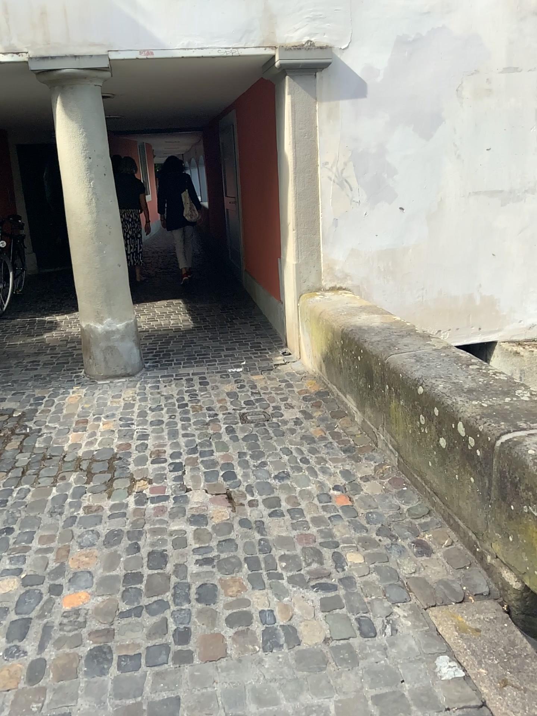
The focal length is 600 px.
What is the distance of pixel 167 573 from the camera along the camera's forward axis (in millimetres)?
2361

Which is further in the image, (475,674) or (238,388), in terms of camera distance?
(238,388)

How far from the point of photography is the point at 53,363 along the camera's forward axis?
488 cm

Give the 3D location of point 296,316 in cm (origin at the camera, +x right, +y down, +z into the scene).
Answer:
(23, -27, 465)

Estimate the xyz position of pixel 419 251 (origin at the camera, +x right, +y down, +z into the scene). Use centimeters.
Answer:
(121, -78, 473)

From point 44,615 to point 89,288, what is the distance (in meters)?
2.78

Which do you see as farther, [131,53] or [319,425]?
[131,53]

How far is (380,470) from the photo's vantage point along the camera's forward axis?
10.2 feet

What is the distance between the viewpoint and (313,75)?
4.26 m

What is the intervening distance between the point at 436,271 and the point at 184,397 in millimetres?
2258

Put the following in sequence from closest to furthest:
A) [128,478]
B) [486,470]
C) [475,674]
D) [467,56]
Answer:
[475,674] < [486,470] < [128,478] < [467,56]

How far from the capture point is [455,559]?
2.40m

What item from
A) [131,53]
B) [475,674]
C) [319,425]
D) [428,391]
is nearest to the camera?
[475,674]

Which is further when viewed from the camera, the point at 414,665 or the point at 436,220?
the point at 436,220

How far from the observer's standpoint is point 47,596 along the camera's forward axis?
2.24 meters

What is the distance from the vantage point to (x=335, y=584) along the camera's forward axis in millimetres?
2277

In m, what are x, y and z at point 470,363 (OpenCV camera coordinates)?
(0.97, 0.06, 2.87)

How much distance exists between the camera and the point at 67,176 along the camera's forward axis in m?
4.22

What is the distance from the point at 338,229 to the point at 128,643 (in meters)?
3.37

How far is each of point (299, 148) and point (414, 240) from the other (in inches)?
45.5

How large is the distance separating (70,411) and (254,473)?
1502mm

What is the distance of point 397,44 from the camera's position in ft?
14.1

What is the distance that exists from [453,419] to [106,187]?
3.00 m
